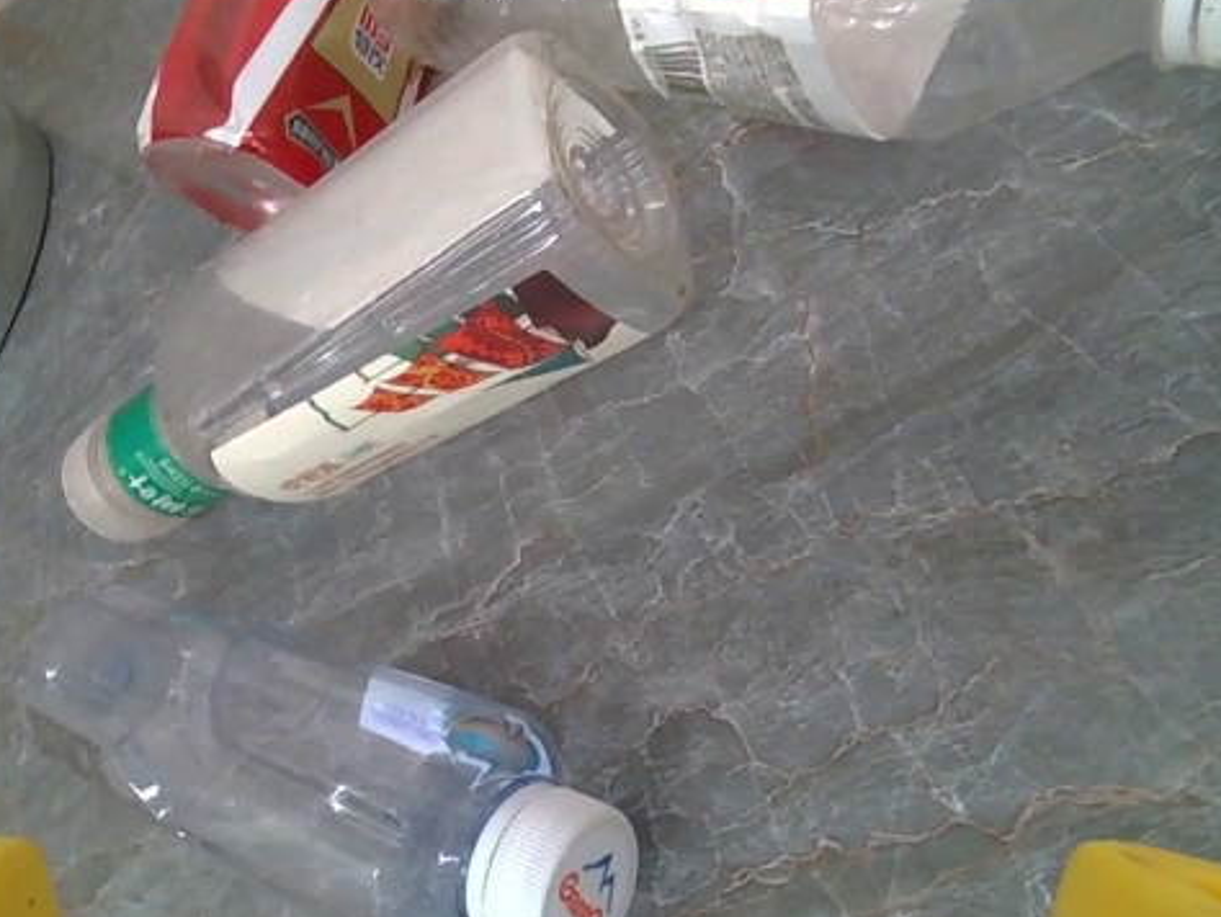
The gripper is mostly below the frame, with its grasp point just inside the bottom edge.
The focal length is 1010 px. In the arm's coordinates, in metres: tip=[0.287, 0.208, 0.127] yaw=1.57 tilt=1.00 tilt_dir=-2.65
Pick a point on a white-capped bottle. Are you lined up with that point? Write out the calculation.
White-capped bottle: at (336, 792)
Going straight down, the gripper lands at: (931, 894)
Error right in the image ≈ -0.096 m
Error up in the image ≈ 0.020 m
Image right, in the arm's axes = (cos(yaw), sin(yaw)) = (cos(1.57), sin(1.57)) = (0.001, 1.000)
Image up, in the arm's axes = (-sin(yaw), cos(yaw)) = (-1.000, 0.001)
Move = error right × image right + error up × image up = -0.096 × (0.001, 1.000) + 0.020 × (-1.000, 0.001) = (-0.020, -0.096) m
New position = tip + move = (0.287, 0.208) + (-0.020, -0.096) = (0.267, 0.112) m
Distance to move = √((-0.020)² + (-0.096)²) = 0.098 m
Lined up (within 0.02 m)? 0.098 ≥ 0.02, so no
